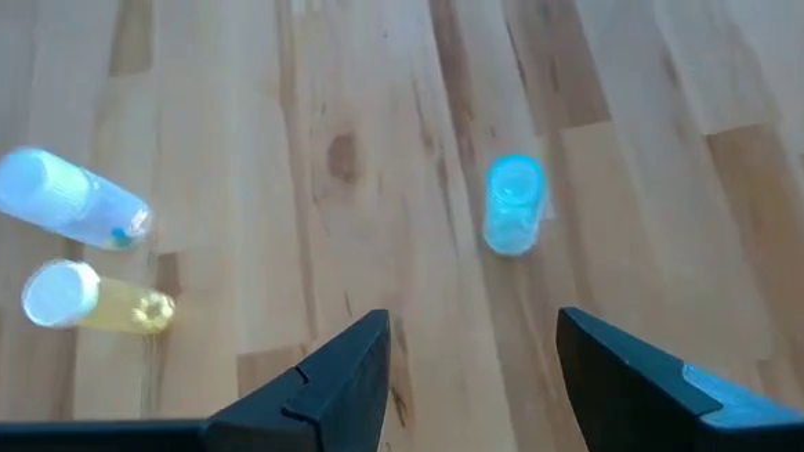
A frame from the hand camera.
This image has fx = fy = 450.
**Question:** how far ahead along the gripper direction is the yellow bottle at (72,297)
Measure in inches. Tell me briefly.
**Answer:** Close to 2.6 inches.

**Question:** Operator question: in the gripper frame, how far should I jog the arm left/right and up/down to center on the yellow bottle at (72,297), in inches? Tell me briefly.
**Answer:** Go 6.3 inches left and 1.0 inches down.

